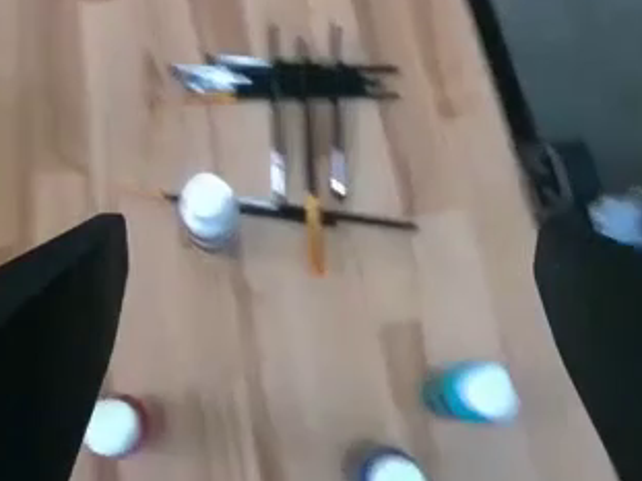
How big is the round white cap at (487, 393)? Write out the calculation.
Real size: about 3.0 cm
Edge pixels: (474, 366), (501, 419)
Size in pixels = sqrt((501 - 474)^2 + (419 - 366)^2) = 59 px
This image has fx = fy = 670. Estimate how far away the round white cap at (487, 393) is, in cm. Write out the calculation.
Distance = focal length * real size / size in pixels = 670 * 3.0 / 59 = 34.1 cm
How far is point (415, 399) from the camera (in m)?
0.45
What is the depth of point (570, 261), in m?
0.10
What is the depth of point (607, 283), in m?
0.09
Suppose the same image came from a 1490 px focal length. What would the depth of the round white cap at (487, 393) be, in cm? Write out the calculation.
Distance = focal length * real size / size in pixels = 1490 * 3.0 / 59 = 75.8 cm
